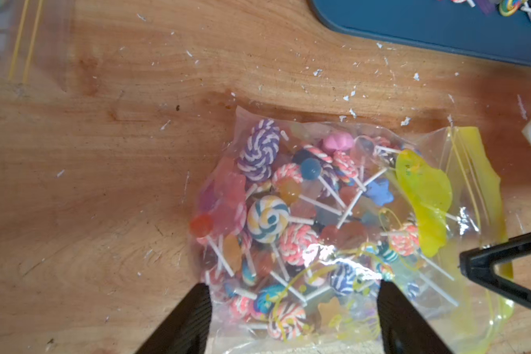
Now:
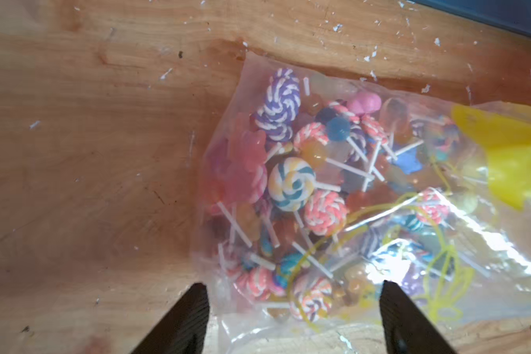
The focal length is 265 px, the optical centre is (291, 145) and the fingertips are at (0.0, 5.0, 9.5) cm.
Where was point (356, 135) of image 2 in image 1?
[327, 172]
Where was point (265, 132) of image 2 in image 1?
[245, 174]
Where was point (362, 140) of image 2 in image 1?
[332, 178]
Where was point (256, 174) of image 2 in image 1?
[237, 210]
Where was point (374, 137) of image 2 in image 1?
[344, 172]
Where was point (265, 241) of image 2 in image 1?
[246, 270]
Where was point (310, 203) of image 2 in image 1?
[284, 236]
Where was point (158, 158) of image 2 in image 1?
[158, 196]
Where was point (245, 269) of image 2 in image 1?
[228, 295]
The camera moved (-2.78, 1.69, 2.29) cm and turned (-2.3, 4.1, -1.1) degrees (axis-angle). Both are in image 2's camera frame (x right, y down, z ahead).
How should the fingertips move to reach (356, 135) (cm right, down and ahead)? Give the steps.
In image 1: (327, 172)
Lens distortion: small
Corrected for the turn = (327, 172) rotated by (2.3, -4.1, 1.1) degrees = (307, 162)
Shift in x = 307 − 356 = -49 px
Pixels from centre = 307 − 291 = 16 px
Depth = (focal length × move right − pixels from centre × move ahead) / shift = (265 × (-2.78) − 16 × 2.29) / (-49) = (-736.7 − 36.64) / (-49) = -773.34 / (-49) = 15.8 cm
Right of the camera = (x − centre x) × depth / focal length = (356 − 291) × 15.8 / 265 = 3.9 cm
Down from the camera = (y − centre y) × depth / focal length = (135 − 145) × 15.8 / 265 = -0.6 cm
From the fingertips = (right, down, depth) − fingertips = (3.9, -0.6, 15.8) − (0.0, 5.0, 9.5) = (3.9, -5.6, 6.3) cm
Between the fingers? no
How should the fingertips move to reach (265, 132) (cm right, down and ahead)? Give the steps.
In image 1: (245, 174)
Lens distortion: small
Corrected for the turn = (245, 174) rotated by (2.3, -4.1, 1.1) degrees = (225, 163)
Shift in x = 225 − 265 = -40 px
Pixels from centre = 225 − 291 = -66 px
Depth = (focal length × move right − pixels from centre × move ahead) / shift = (265 × (-2.78) − (-66) × 2.29) / (-40) = (-736.7 − (-151.14)) / (-40) = -585.56 / (-40) = 14.6 cm
Right of the camera = (x − centre x) × depth / focal length = (265 − 291) × 14.6 / 265 = -1.4 cm
Down from the camera = (y − centre y) × depth / focal length = (132 − 145) × 14.6 / 265 = -0.7 cm
From the fingertips = (right, down, depth) − fingertips = (-1.4, -0.7, 14.6) − (0.0, 5.0, 9.5) = (-1.4, -5.7, 5.1) cm
Between the fingers? no
